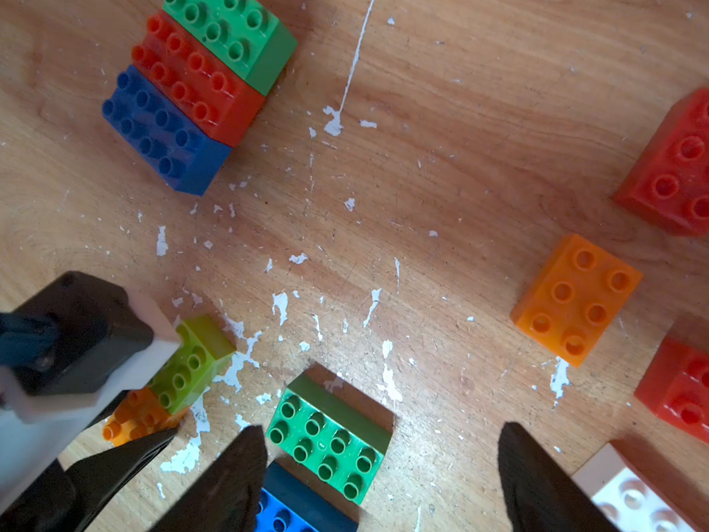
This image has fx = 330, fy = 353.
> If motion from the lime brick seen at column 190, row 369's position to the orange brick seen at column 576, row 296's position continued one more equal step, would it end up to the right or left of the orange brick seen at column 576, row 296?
right
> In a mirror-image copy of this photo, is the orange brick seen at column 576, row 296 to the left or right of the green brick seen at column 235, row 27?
left
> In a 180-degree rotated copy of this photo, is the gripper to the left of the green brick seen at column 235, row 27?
yes
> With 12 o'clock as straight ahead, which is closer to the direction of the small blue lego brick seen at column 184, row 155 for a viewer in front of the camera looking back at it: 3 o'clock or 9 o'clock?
3 o'clock
